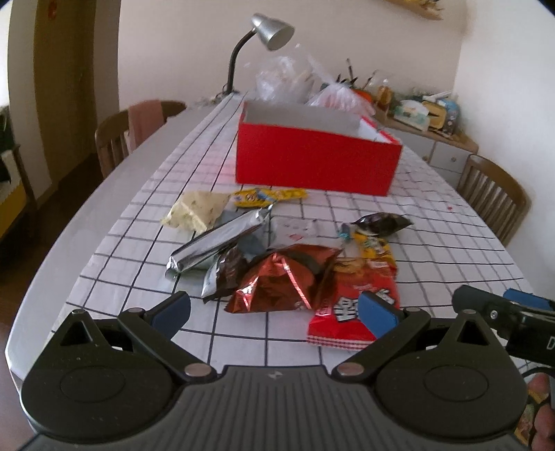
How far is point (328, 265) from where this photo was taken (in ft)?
0.726

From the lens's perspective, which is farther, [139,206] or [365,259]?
[139,206]

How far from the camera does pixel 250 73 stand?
1.064 meters

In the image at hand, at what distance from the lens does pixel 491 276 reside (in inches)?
11.76

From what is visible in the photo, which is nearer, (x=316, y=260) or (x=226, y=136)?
(x=316, y=260)

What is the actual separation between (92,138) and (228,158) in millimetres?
2671

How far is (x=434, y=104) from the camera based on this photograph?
101.2 centimetres

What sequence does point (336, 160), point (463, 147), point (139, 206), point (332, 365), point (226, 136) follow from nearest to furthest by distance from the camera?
point (332, 365) < point (139, 206) < point (336, 160) < point (226, 136) < point (463, 147)

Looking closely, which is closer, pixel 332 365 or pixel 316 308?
pixel 332 365

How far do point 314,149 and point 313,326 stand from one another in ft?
0.886

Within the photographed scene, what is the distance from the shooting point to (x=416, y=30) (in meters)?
0.894

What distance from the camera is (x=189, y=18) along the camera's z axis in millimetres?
856

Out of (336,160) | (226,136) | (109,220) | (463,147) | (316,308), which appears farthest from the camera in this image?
(463,147)

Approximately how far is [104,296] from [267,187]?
0.970 feet

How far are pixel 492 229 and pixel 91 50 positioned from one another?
338.1cm

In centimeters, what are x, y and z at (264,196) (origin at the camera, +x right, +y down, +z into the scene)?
(-1.5, -5.1, 38.0)

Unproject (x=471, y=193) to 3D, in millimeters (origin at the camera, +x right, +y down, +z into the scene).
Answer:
(984, -186, 1015)

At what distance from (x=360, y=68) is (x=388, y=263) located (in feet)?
3.899

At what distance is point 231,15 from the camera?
870 mm

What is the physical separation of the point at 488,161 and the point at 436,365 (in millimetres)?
1317

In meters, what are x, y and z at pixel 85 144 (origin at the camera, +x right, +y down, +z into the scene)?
(-2.008, -0.918, 2.106)

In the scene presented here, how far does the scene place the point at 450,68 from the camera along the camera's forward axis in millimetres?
1004

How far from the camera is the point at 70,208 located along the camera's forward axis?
1530 millimetres
